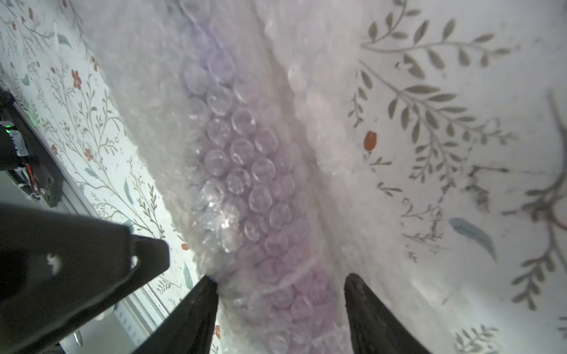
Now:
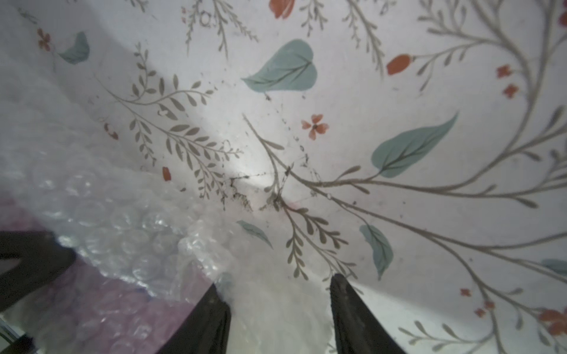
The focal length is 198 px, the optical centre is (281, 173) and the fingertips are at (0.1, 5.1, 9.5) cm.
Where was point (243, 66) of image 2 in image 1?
out of view
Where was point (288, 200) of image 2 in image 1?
[563, 214]
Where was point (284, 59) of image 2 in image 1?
out of view
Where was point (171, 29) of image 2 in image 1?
out of view
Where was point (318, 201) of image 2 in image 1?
out of view
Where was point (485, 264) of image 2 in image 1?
out of view
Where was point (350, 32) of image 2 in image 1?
out of view
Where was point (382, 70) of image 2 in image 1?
out of view
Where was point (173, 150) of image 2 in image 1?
[396, 115]
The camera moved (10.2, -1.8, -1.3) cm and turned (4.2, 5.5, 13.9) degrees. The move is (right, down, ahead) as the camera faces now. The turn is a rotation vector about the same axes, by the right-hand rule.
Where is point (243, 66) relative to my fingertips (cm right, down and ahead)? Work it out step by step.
In image 1: out of view, so can't triangulate
Depth ~ 9.2 cm
Right of the camera ~ -1.8 cm
Down from the camera ~ -4.7 cm
From the fingertips = (right, down, depth) - fingertips = (-1.8, -4.7, 9.2) - (0.1, 5.1, 9.5) = (-1.9, -9.8, -0.3) cm
Between the fingers? no
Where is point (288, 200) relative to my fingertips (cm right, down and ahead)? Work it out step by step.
In image 1: (563, 214)
Lens distortion: small
Corrected for the turn = (563, 214) rotated by (-4.2, -5.5, -13.9) degrees = (516, 164)
Disparity in x = 516 - 288 = 228 px
Pixels from centre = 516 - 281 = 235 px
Depth = (focal length * move right - pixels from centre * move ahead) / disparity = (198 * 10.2 - 235 * (-1.3)) / 228 = (2019.6 - (-305.5)) / 228 = 2325.1 / 228 = 10.2 cm
Right of the camera = (x - centre x) * depth / focal length = (288 - 281) * 10.2 / 198 = 0.4 cm
Down from the camera = (y - centre y) * depth / focal length = (200 - 173) * 10.2 / 198 = 1.4 cm
From the fingertips = (right, down, depth) - fingertips = (0.4, 1.4, 10.2) - (0.1, 5.1, 9.5) = (0.3, -3.7, 0.7) cm
Between the fingers? no
